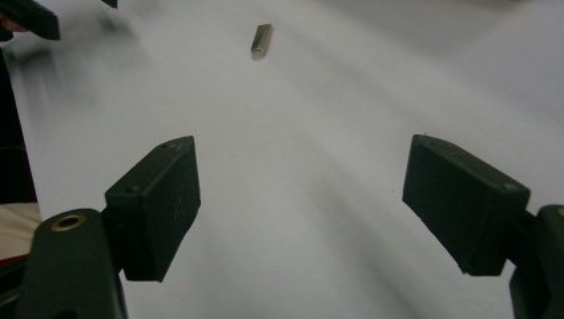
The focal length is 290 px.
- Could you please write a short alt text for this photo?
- Two dark gripper fingers held open above a pale surface with a small metallic piece lying on it.
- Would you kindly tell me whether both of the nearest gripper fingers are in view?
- Yes, both are.
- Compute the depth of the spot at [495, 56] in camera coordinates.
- 18.4 cm
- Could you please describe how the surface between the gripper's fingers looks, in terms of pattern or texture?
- It looks plain and smooth, with only soft, blurry shadows across it.
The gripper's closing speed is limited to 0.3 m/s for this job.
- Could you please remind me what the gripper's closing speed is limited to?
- The closing speed is limited to 0.3 m/s.
